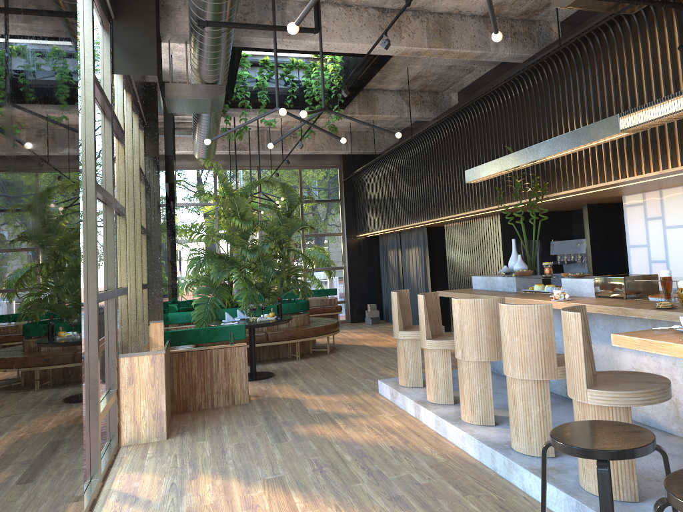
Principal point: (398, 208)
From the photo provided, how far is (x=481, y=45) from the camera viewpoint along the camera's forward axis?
24.4ft

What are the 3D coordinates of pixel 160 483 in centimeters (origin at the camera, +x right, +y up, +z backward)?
(-166, -192, -414)

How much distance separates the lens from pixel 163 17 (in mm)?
6235

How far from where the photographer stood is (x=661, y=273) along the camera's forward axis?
13.0ft

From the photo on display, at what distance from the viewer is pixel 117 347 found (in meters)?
5.14

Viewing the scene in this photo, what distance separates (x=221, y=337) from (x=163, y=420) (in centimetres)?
130

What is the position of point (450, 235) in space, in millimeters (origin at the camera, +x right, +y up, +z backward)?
(914, -470, -10293)

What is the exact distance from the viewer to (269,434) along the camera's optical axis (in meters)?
5.18

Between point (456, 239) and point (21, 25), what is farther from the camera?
point (456, 239)

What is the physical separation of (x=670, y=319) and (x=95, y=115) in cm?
417

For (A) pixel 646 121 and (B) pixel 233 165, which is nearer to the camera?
(A) pixel 646 121

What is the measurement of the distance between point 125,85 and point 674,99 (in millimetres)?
4570

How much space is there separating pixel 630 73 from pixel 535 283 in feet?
6.90

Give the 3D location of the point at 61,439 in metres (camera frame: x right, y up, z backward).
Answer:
(-0.76, -0.52, -1.33)

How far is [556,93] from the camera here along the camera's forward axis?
6.30 m

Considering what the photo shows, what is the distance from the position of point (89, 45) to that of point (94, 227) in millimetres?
1338

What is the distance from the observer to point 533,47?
25.2ft

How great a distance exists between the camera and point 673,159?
4799 millimetres

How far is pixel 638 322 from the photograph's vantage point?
4.37 meters

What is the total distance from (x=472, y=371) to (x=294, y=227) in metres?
6.12

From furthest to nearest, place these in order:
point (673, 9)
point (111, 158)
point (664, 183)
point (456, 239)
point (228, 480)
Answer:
point (456, 239) > point (664, 183) > point (111, 158) > point (673, 9) > point (228, 480)

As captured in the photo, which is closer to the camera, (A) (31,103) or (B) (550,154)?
(A) (31,103)

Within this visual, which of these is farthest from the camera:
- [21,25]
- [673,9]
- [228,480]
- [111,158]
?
[111,158]
